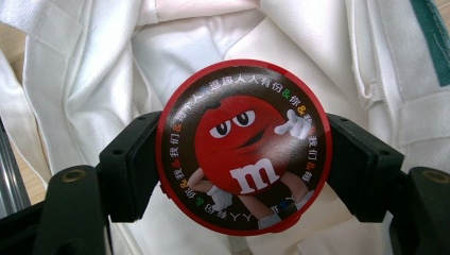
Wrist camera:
Q1. i need the depth for the cloth bag at pixel 115,50
Round it. Reply in plain English.
A1. Its depth is about 17cm.

Q2. What's the minimum gripper opening that fits around the round red-rimmed candy tin at pixel 244,135? Round it. Reply in plain English.
A2. Looks like 6cm.

Q3. Quick check: how far is the cloth bag at pixel 115,50 from the round red-rimmed candy tin at pixel 244,135? Round it. Reply in plain English.
A3. Best guess: 14cm.

